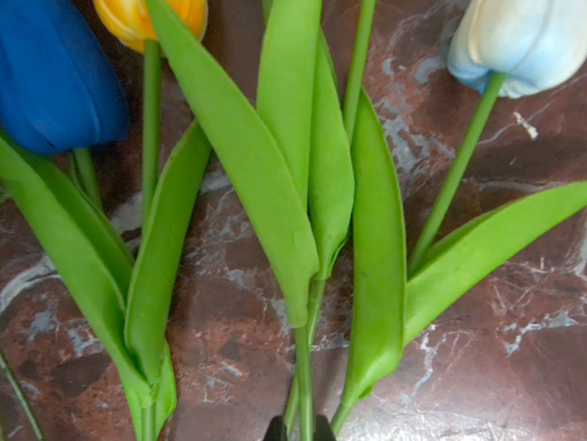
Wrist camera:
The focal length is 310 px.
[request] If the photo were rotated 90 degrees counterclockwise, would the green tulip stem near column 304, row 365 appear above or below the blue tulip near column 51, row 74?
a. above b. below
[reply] a
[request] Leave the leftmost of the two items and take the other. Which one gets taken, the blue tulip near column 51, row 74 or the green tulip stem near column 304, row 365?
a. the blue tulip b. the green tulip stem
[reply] b
